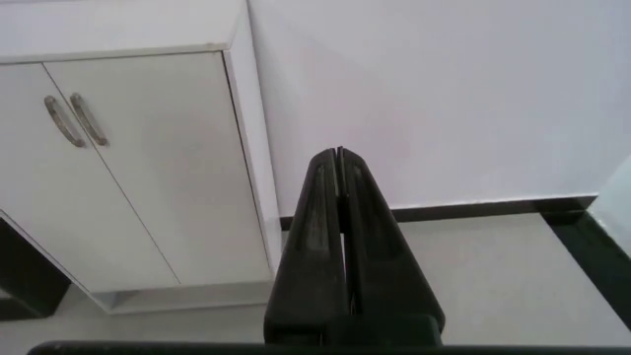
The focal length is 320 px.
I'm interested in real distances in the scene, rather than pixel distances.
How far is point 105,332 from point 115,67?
0.870m

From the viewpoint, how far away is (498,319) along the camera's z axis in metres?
1.003

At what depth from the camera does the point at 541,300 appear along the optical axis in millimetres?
1041

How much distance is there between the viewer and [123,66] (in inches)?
21.15

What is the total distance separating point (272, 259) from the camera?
0.982 m

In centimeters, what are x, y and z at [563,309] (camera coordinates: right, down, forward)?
(80.1, 42.5, 102.4)

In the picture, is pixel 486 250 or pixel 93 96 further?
pixel 486 250

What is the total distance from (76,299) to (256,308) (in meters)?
0.601

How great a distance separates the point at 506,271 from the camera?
110.0cm

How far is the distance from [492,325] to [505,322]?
44 mm

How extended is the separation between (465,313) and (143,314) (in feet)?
3.386

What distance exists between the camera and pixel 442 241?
1.174 m

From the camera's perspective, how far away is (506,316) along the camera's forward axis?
3.317ft

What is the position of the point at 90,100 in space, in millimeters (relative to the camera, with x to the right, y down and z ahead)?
(-401, -138, 572)

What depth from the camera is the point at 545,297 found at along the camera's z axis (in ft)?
3.430

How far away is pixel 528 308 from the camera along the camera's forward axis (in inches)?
40.40

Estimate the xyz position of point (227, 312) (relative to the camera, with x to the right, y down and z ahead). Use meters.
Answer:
(-0.278, 0.434, 1.028)

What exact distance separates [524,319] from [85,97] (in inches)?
51.06

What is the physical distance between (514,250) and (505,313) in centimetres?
24.0
